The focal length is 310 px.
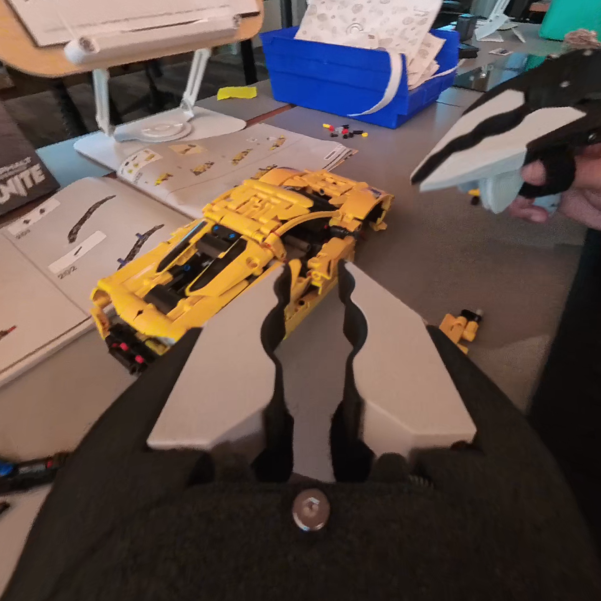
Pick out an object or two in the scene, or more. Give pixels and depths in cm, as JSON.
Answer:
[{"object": "blue bin", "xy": [329, 85], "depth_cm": 50.6}, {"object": "grey table", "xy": [449, 244], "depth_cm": 29.6}, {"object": "yellow car", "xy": [246, 256], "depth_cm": 20.6}, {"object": "small yellow sub-assembly", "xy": [461, 326], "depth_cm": 22.5}, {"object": "open instruction sheet", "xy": [30, 264], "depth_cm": 29.6}, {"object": "document stand", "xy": [158, 125], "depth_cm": 50.2}]

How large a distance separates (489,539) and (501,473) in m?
0.015

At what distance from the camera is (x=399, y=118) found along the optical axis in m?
0.482

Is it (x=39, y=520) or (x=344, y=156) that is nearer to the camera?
(x=39, y=520)

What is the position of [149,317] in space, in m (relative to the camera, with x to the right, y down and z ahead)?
(-0.088, 0.009, 0.189)

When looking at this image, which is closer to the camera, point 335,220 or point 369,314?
point 369,314

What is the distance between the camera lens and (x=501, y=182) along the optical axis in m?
0.206

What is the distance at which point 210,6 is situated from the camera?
0.385 metres

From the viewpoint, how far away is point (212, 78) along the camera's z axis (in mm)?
3062

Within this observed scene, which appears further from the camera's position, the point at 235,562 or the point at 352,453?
the point at 352,453

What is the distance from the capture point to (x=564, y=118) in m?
0.178

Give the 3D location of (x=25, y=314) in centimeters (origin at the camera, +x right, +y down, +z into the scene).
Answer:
(-21.3, 1.0, 25.8)

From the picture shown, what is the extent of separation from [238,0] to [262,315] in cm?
51.0

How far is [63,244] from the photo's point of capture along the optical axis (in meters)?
0.307

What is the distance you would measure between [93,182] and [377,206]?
1.040 ft

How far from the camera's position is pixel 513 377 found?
20.2cm

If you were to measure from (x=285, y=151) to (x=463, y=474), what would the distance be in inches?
18.36

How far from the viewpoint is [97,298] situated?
228 millimetres
